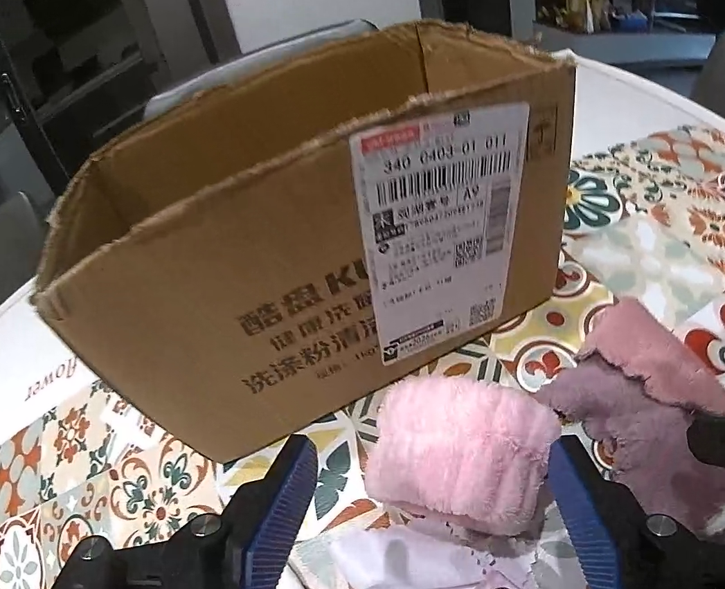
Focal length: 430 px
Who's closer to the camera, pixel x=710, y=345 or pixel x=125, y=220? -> pixel x=710, y=345
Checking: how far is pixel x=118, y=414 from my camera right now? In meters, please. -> 0.275
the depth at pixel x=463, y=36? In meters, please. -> 0.202
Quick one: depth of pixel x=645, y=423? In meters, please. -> 0.160
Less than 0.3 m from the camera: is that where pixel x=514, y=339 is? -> Yes
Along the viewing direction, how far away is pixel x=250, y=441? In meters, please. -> 0.217
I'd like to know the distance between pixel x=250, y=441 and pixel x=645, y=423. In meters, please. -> 0.203
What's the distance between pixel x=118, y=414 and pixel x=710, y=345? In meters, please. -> 0.409
